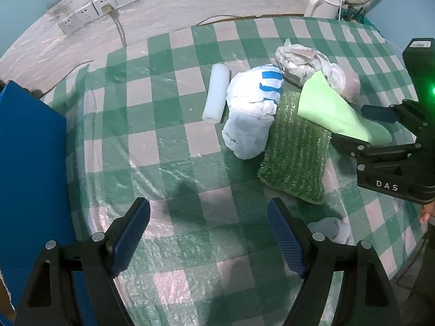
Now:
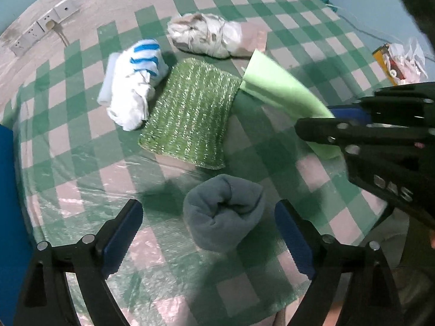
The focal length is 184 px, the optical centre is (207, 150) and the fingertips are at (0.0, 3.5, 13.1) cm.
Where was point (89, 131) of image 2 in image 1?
[186, 147]
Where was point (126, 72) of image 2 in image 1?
[252, 98]
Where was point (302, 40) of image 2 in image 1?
[377, 89]
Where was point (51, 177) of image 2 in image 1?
[130, 190]
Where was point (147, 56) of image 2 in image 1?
[274, 85]
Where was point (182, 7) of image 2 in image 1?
[282, 30]
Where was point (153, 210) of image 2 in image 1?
[253, 239]
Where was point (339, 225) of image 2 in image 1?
[384, 260]
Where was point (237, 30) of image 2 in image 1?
[342, 76]
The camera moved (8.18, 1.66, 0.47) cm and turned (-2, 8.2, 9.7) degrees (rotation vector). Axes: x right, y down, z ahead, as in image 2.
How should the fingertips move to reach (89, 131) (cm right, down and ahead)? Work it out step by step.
Same point in image 1: (186, 147)
Lens distortion: too large to triangulate
Estimated depth ≈ 16.7 cm
Right of the camera ≈ -12.8 cm
Down from the camera ≈ -2.0 cm
Offset = (right, down, depth) - fingertips = (-12.8, -2.0, 16.7) - (0.0, 3.5, 13.1) = (-12.8, -5.5, 3.6) cm
Between the fingers? no
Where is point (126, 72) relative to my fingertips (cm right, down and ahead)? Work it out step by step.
Same point in image 1: (252, 98)
Lens distortion: too large to triangulate
Estimated depth ≈ 14.1 cm
Right of the camera ≈ -7.2 cm
Down from the camera ≈ -6.9 cm
Offset = (right, down, depth) - fingertips = (-7.2, -6.9, 14.1) - (0.0, 3.5, 13.1) = (-7.2, -10.4, 1.0) cm
Between the fingers? no
